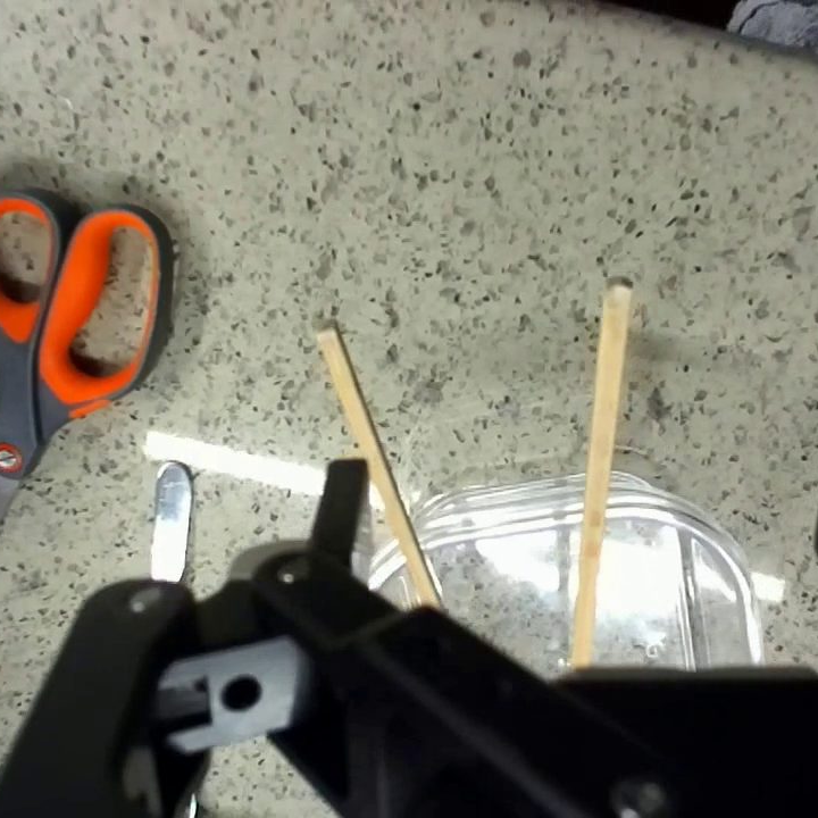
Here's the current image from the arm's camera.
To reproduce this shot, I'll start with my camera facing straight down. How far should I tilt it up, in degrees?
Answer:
20°
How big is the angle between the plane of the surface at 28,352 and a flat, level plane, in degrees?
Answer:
4°
